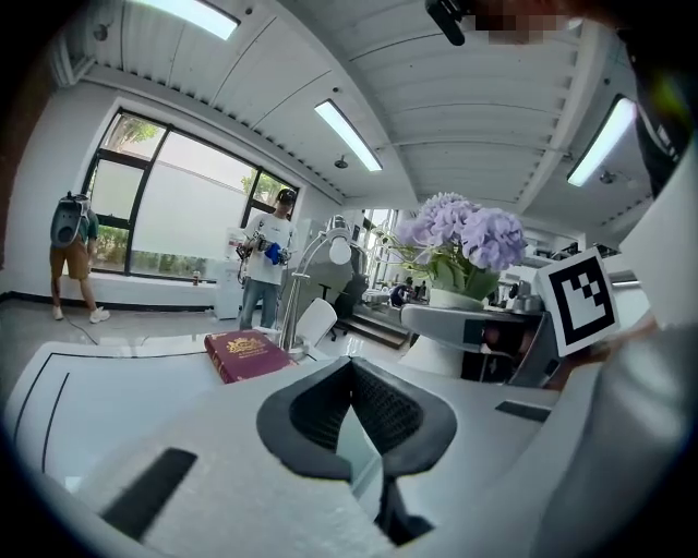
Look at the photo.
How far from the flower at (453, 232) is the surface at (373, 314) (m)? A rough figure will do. 3.44 metres
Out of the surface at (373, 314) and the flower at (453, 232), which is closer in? It's the flower at (453, 232).
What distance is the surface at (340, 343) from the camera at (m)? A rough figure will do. Estimated at 2.31 metres.
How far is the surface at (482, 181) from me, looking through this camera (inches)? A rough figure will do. Roughly 77 inches.
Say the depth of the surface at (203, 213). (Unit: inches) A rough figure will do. Depth: 76 inches.
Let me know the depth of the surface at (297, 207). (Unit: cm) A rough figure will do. 312 centimetres or so.
